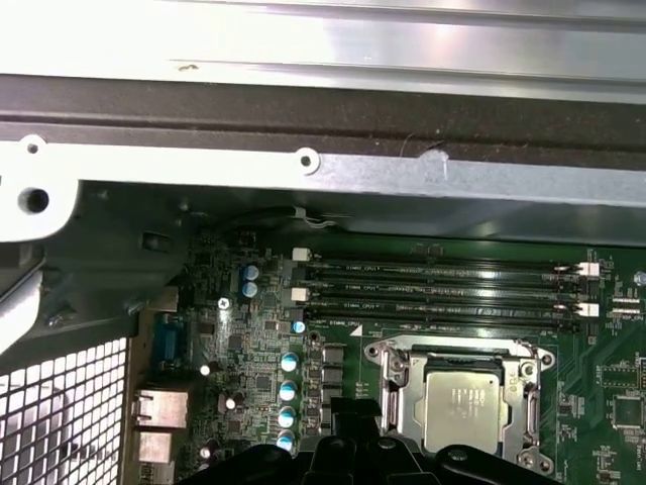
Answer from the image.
Looking through the camera, the point at (x=535, y=136) is about seventy millimetres away.
Between the point at (x=510, y=344) and the silver port block located at (x=163, y=410), the one more in the foreground is the silver port block located at (x=163, y=410).
Comparing the point at (x=562, y=340) and the point at (x=95, y=397), the smaller distance from the camera belongs to the point at (x=95, y=397).
